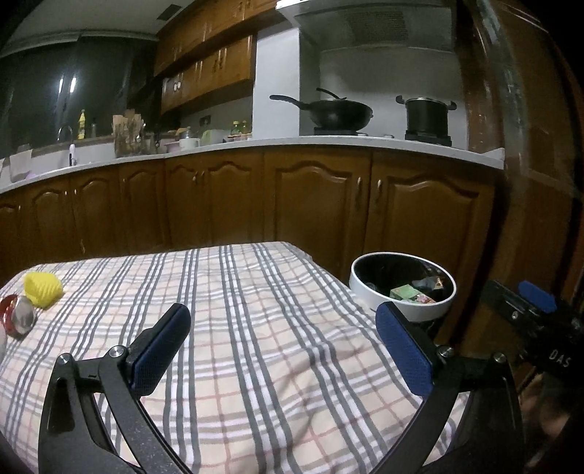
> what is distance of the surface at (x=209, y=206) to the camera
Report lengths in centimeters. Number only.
117.6
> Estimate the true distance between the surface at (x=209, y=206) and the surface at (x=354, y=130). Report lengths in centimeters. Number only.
84.3
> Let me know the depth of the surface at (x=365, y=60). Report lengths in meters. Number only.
1.010
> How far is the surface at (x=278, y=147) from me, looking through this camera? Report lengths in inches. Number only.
33.4
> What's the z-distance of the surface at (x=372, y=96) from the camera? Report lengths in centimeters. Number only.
107.9
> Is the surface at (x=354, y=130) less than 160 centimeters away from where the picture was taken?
Yep
